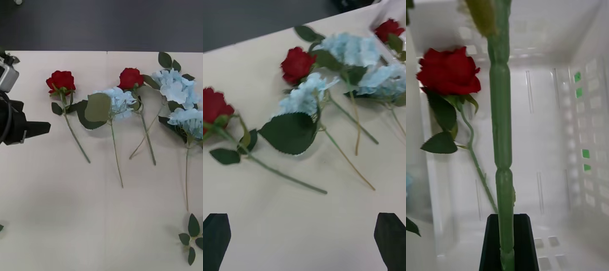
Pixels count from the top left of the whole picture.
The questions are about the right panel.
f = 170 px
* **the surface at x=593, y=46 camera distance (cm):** 22.4
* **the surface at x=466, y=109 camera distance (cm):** 28.6
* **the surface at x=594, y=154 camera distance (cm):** 24.4
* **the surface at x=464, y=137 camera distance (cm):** 28.4
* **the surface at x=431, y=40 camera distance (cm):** 22.9
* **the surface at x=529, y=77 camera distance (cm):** 29.0
